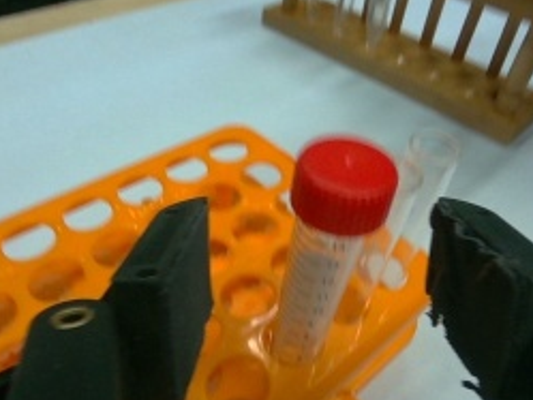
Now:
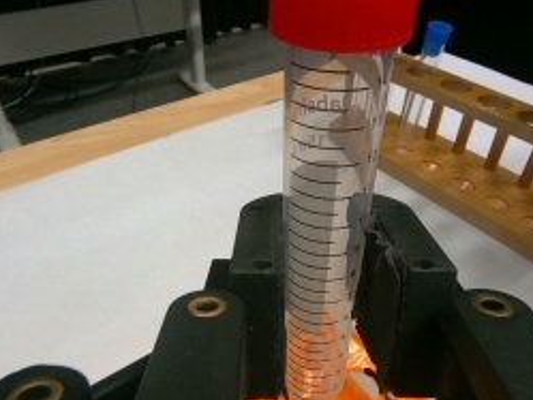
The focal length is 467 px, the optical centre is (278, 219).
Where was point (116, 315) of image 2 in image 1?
[45, 182]
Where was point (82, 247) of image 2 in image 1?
[1, 123]
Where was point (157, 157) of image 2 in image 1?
[81, 42]
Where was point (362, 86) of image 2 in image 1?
moved
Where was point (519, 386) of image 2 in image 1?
on the gripper
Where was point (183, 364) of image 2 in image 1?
on the gripper
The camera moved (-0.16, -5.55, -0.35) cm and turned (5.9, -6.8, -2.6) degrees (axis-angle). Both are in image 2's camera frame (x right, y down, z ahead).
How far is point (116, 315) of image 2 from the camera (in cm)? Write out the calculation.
Same point in image 1: (45, 182)
Lens distortion: small
Without the rotation = (45, 182) rotated by (-5.9, 6.8, 2.6) degrees = (112, 222)
Parallax in y = 222 - 315 = -93 px
Pixels from centre = 222 - 219 = 3 px
Depth = (focal length · move down - pixels from centre · move ahead) / parallax = (467 · (-5.55) - 3 · (-0.35)) / (-93) = (-2591.85 - (-1.05)) / (-93) = -2590.8 / (-93) = 27.9 cm
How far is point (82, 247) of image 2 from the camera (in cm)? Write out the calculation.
Same point in image 1: (1, 123)
Lens distortion: small
Without the rotation = (1, 123) rotated by (-5.9, 6.8, 2.6) degrees = (78, 166)
Parallax in y = 166 - 247 = -81 px
Pixels from centre = 166 - 219 = -53 px
Depth = (focal length · move down - pixels from centre · move ahead) / parallax = (467 · (-5.55) - (-53) · (-0.35)) / (-81) = (-2591.85 - 18.55) / (-81) = -2610.4 / (-81) = 32.2 cm
